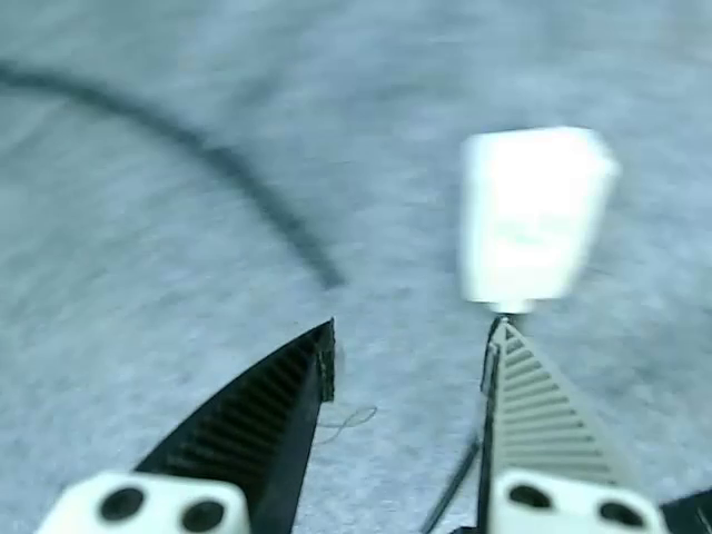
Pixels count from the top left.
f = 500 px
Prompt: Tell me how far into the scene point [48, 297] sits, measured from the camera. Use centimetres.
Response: That's 17.3 centimetres.

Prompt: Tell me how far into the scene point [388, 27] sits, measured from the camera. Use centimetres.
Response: That's 12.5 centimetres.

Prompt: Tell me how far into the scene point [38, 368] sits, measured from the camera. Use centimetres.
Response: That's 19.1 centimetres.

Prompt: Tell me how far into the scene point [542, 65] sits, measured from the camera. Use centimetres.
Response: That's 13.0 centimetres.

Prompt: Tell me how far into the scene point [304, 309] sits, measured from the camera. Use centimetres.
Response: That's 17.4 centimetres.

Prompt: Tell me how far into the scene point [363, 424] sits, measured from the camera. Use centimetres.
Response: That's 20.5 centimetres.

